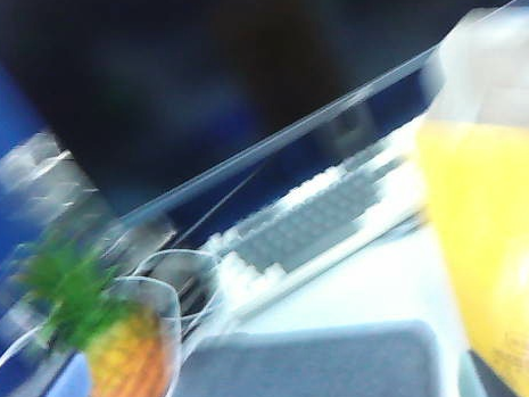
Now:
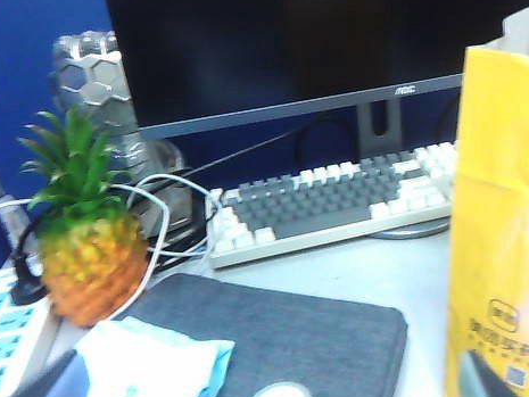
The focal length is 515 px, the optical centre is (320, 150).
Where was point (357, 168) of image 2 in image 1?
[342, 171]
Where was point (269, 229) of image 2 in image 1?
[276, 264]
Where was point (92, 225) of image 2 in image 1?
[109, 331]
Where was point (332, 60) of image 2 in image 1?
[286, 90]
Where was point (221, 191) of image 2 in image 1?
[219, 235]
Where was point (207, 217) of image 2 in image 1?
[213, 270]
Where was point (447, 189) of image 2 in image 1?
hidden
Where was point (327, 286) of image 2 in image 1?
[348, 307]
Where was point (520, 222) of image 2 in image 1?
[511, 268]
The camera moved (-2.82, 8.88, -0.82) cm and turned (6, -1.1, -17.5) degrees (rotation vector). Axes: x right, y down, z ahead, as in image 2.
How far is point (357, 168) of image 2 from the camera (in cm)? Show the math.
In image 1: (342, 171)
Lens distortion: small
Without the rotation = (342, 171) rotated by (-6, 1.1, 17.5) degrees = (336, 232)
Parallax in y = 232 - 168 = 64 px
Pixels from centre = 232 - 150 = 82 px
Depth = (focal length * move down - pixels from centre * move ahead) / parallax = (515 * 8.88 - 82 * (-0.82)) / 64 = (4573.2 - (-67.24)) / 64 = 4640.44 / 64 = 72.5 cm
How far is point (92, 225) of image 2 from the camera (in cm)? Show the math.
In image 1: (109, 331)
Lens distortion: small
Without the rotation = (109, 331) rotated by (-6, 1.1, 17.5) degrees = (59, 317)
Parallax in y = 317 - 225 = 92 px
Pixels from centre = 317 - 150 = 167 px
Depth = (focal length * move down - pixels from centre * move ahead) / parallax = (515 * 8.88 - 167 * (-0.82)) / 92 = (4573.2 - (-136.94)) / 92 = 4710.14 / 92 = 51.2 cm
